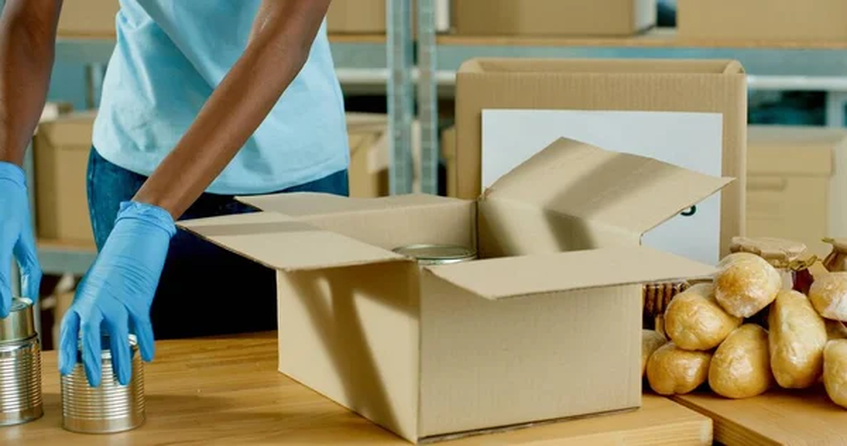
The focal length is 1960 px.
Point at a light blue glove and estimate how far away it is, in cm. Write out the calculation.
Location: (119, 294)
Edges: (88, 380), (153, 206)
Apparent span = √((153 - 88)² + (380 - 206)²) = 186 px
Real span ≈ 18.2 cm
Distance = focal length · real span / apparent span = 1960 · 18.2 / 186 = 191.8 cm
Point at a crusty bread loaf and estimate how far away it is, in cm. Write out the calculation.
Location: (795, 340)
Edges: (791, 291), (799, 387)
Apparent span = √((799 - 791)² + (387 - 291)²) = 96 px
Real span ≈ 9.6 cm
Distance = focal length · real span / apparent span = 1960 · 9.6 / 96 = 196.0 cm
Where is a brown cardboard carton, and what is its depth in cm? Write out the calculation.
Location: (606, 96)
Edges: (456, 91), (744, 119)
Apparent span = √((744 - 456)² + (119 - 91)²) = 289 px
Real span ≈ 35.0 cm
Distance = focal length · real span / apparent span = 1960 · 35.0 / 289 = 237.4 cm
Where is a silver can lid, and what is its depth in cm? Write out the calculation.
Location: (436, 253)
Edges: (394, 251), (476, 256)
Apparent span = √((476 - 394)² + (256 - 251)²) = 82 px
Real span ≈ 8.3 cm
Distance = focal length · real span / apparent span = 1960 · 8.3 / 82 = 198.4 cm
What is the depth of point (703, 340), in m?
1.967
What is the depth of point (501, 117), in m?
2.377
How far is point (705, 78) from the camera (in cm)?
229.4
